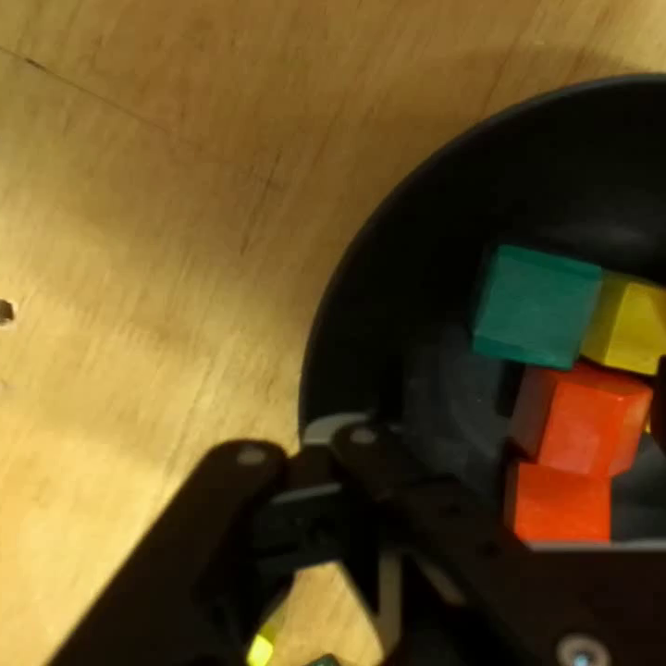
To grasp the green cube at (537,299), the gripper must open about 3 cm.
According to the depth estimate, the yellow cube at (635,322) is 20 cm from the camera.
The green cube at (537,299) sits 20 cm from the camera.
